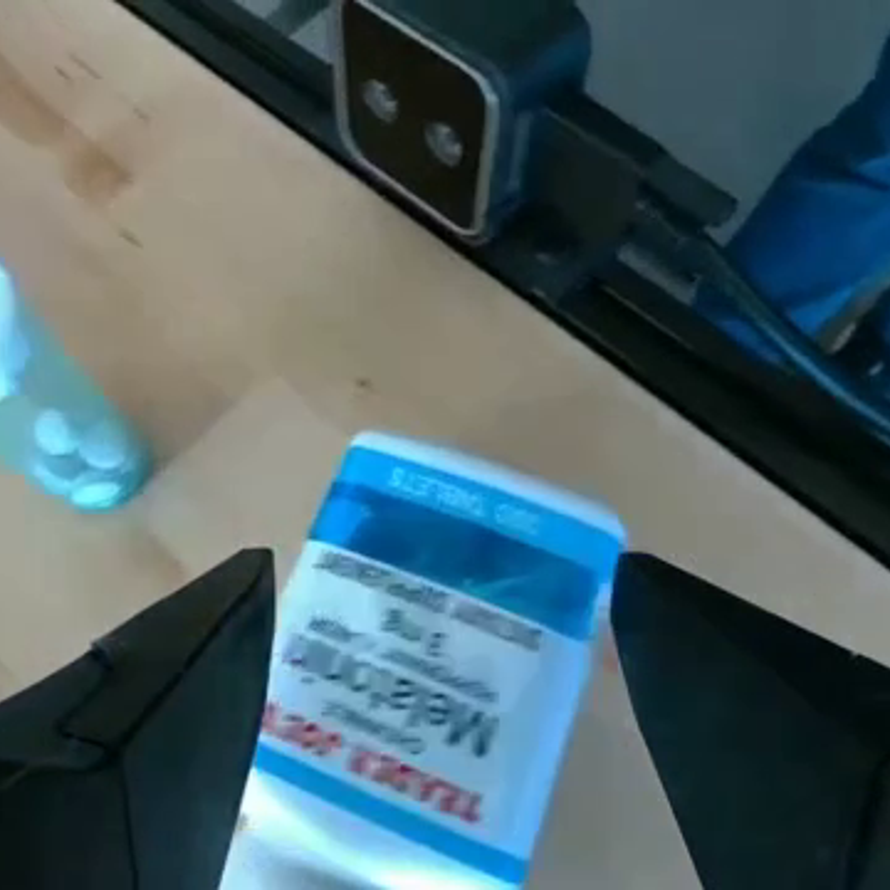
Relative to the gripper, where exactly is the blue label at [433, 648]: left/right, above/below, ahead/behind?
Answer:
About 0.1 inches to the left, 0.5 inches down and 0.1 inches forward.
